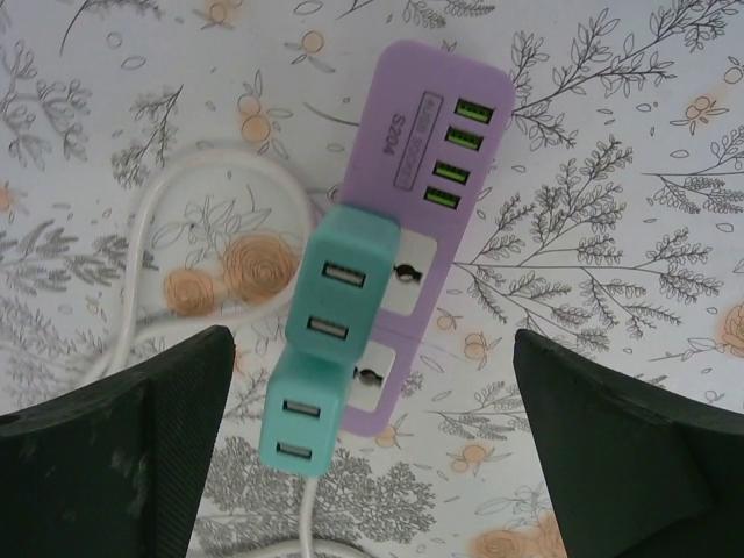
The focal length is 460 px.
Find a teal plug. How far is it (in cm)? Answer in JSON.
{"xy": [352, 249], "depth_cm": 13.0}
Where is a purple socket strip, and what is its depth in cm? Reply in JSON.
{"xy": [412, 113], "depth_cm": 15.7}
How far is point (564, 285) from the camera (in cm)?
20.2
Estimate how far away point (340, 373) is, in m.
0.153
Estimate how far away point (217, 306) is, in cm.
22.9
